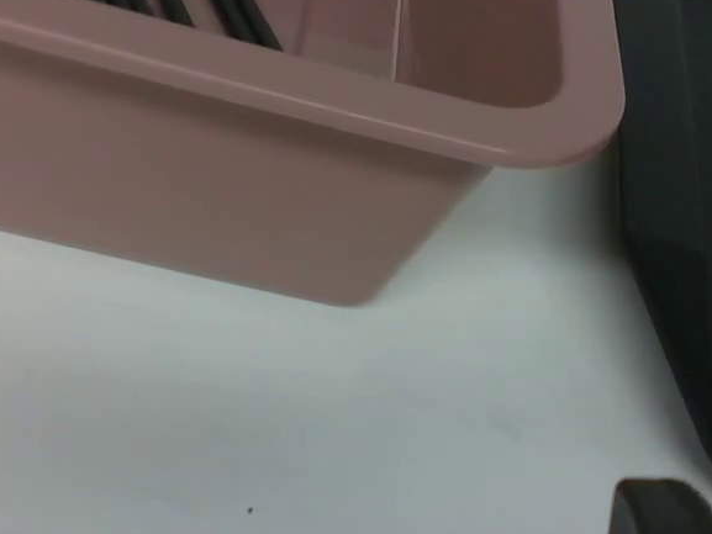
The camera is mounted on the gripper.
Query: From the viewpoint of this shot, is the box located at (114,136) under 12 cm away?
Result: Nope
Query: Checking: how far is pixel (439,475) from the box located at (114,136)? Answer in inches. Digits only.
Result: 4.2
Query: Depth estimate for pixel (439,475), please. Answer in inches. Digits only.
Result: 10.2
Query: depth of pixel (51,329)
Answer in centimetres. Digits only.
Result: 26.1
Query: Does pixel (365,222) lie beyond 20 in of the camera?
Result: Nope
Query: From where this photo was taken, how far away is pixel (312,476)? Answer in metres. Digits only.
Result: 0.251
